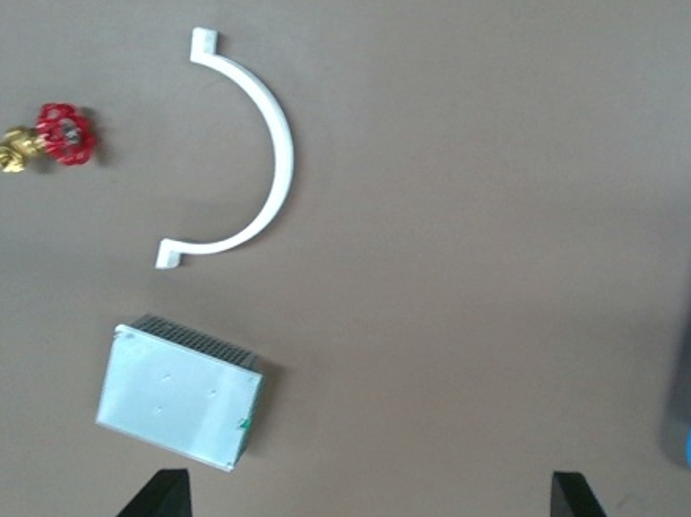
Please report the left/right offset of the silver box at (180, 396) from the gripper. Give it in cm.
It comes to 18.7 cm left.
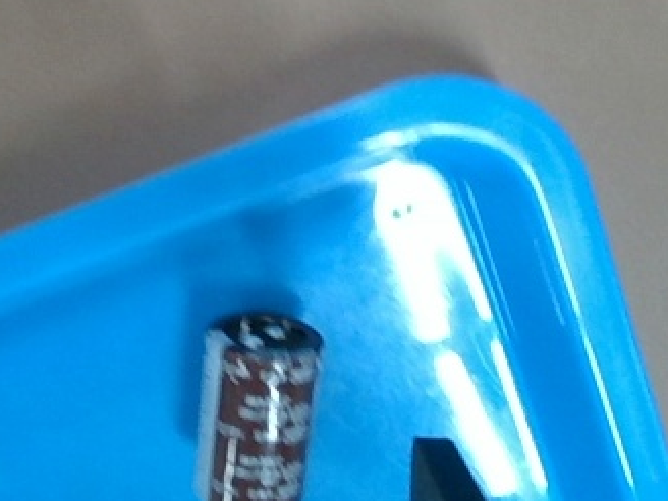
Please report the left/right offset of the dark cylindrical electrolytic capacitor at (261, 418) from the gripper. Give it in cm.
It comes to 1.8 cm right.
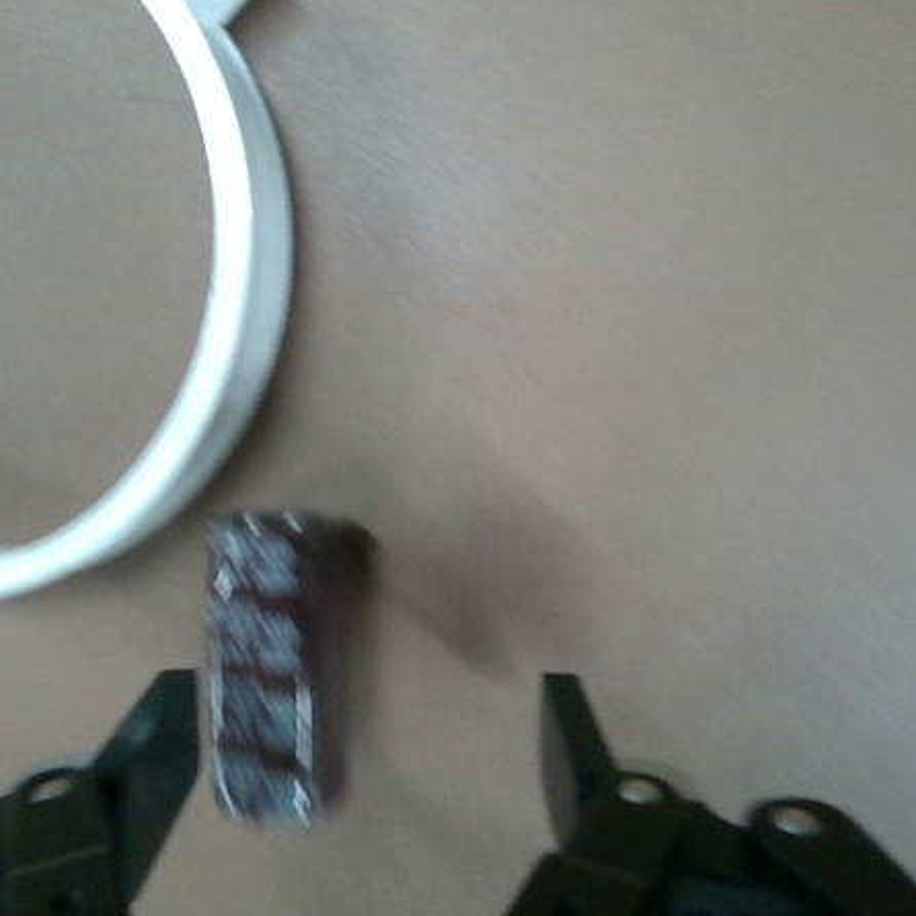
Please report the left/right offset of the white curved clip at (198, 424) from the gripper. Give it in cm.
It comes to 3.7 cm left.
